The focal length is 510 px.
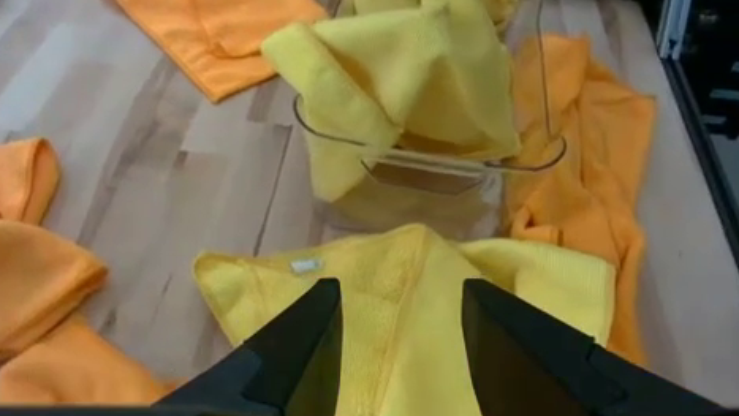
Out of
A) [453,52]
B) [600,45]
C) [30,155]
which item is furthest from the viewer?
[600,45]

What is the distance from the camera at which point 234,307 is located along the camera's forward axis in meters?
0.319

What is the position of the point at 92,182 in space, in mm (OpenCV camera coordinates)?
(-217, -20, 393)

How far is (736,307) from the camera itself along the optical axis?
374 mm

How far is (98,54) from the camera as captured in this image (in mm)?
483

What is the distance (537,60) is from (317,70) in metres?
0.257

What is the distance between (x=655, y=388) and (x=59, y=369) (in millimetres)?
319

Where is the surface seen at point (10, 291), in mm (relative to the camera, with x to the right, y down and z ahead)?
(-225, 52, 312)

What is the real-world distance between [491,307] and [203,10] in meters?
0.519

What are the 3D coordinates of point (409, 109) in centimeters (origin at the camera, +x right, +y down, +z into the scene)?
(2.2, -5.6, 29.4)

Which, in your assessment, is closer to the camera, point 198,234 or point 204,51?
point 198,234

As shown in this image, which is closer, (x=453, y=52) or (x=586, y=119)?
(x=453, y=52)

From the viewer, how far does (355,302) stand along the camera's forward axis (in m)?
0.324

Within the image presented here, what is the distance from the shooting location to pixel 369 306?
1.062 feet

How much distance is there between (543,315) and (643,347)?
0.313 m

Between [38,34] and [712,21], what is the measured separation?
754 mm

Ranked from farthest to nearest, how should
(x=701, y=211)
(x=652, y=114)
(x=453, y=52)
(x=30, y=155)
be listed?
1. (x=652, y=114)
2. (x=701, y=211)
3. (x=30, y=155)
4. (x=453, y=52)

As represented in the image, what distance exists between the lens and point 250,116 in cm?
45.1

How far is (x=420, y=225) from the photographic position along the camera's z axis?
1.125 feet

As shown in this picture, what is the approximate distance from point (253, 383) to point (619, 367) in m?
0.047

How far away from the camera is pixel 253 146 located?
429 millimetres

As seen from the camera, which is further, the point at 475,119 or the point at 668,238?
the point at 668,238

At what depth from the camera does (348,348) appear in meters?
0.309
